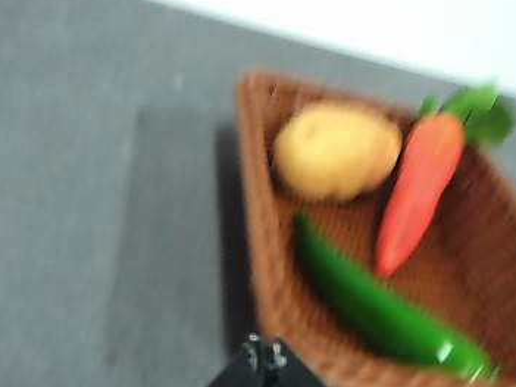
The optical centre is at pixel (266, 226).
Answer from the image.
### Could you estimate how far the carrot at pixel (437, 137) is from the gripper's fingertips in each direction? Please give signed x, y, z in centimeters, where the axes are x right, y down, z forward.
(12.2, -9.0, 34.6)

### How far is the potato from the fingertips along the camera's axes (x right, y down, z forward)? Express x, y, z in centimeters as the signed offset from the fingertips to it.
(4.5, -7.6, 30.3)

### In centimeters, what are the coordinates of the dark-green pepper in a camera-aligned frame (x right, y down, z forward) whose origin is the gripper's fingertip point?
(6.5, 2.5, 20.6)

